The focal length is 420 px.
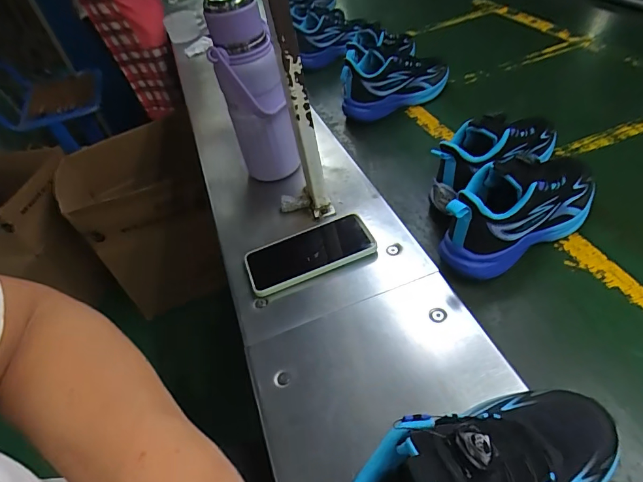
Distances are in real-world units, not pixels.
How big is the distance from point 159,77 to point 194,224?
1.634 ft

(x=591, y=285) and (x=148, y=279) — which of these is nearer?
(x=591, y=285)

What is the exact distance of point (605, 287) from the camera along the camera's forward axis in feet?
1.50

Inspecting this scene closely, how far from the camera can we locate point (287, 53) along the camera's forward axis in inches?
17.58

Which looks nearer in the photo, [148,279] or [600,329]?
[600,329]

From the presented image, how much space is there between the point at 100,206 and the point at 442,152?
910 mm

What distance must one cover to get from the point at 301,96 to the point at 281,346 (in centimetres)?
28.4

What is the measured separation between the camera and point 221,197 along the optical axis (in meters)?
0.67

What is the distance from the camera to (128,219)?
1.09 m

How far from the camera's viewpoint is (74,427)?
0.714 feet

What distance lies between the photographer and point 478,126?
0.54 metres

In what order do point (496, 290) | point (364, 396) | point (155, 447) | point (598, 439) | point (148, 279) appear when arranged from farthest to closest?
point (148, 279) → point (496, 290) → point (364, 396) → point (598, 439) → point (155, 447)

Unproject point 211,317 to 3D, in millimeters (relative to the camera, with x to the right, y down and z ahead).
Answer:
(-378, 264, 1428)

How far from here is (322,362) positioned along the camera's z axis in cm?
42.9

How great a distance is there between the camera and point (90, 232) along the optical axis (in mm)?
1132

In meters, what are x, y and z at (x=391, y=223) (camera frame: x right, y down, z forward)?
(0.094, -0.024, 0.559)

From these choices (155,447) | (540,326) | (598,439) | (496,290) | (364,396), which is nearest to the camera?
(155,447)

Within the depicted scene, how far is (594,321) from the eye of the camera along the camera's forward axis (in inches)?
17.09

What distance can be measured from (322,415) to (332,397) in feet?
0.07

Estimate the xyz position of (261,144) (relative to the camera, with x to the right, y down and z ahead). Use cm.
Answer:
(-9.6, -15.5, 66.6)

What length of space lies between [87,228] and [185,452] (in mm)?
1089

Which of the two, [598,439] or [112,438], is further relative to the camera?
[598,439]

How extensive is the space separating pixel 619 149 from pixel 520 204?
317 millimetres
